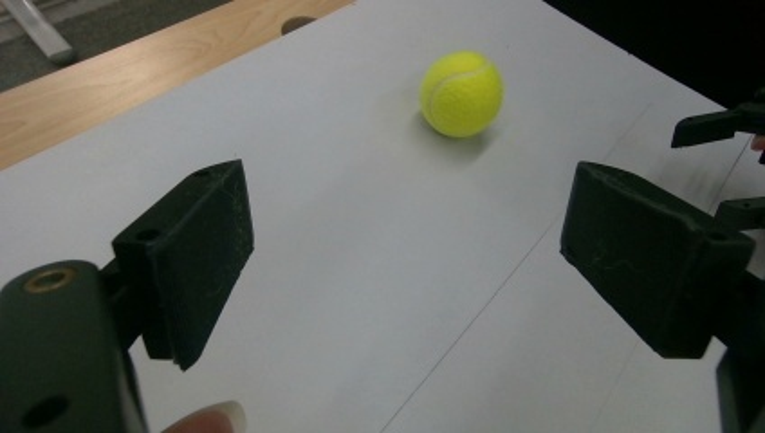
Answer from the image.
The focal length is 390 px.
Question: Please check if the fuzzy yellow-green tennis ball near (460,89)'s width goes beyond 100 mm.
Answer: No.

